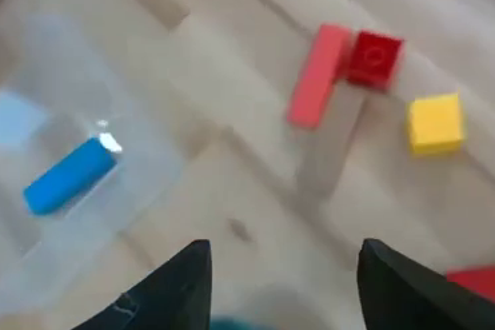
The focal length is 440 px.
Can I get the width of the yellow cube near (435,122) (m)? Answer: Close to 0.032 m.
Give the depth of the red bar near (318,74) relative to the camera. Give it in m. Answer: Estimated at 0.309 m.
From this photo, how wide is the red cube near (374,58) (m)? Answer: Roughly 0.033 m.
